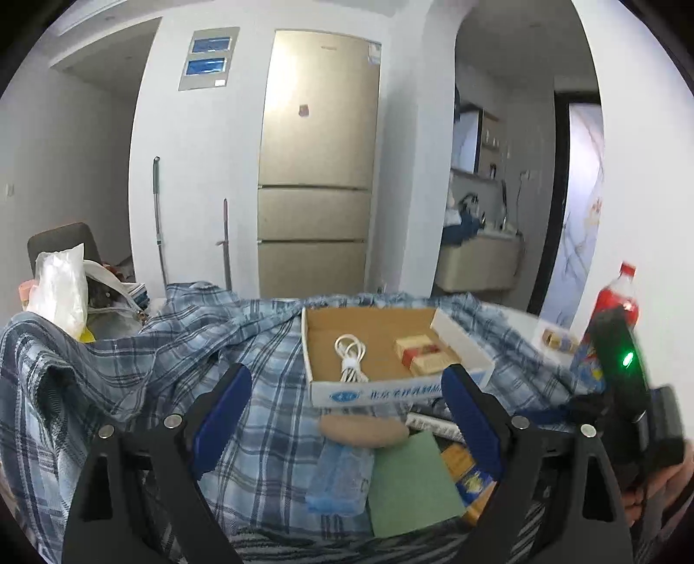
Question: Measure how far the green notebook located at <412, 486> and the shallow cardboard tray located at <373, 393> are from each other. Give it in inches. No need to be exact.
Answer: 5 in.

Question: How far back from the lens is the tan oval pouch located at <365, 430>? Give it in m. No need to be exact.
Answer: 0.19 m.

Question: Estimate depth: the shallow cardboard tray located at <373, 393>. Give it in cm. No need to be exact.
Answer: 27 cm.

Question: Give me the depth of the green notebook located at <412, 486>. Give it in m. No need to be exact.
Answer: 0.17 m.

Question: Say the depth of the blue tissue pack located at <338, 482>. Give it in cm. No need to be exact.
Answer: 16 cm.

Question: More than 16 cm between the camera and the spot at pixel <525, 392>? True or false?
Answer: True.

